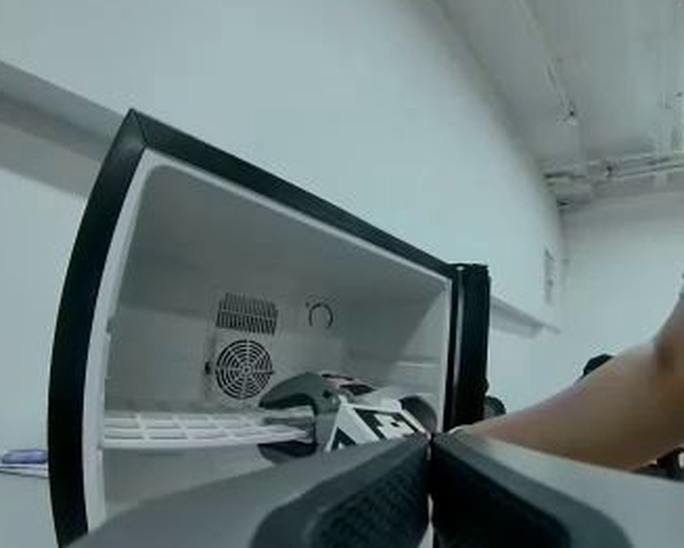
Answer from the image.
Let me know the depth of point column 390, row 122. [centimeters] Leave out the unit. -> 117.3
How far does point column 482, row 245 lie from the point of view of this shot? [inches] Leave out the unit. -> 64.0
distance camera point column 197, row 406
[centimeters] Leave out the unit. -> 38.8
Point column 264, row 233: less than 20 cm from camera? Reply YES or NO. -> NO
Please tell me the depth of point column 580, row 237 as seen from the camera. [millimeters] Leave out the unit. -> 2869
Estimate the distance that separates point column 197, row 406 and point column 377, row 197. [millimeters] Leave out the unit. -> 897
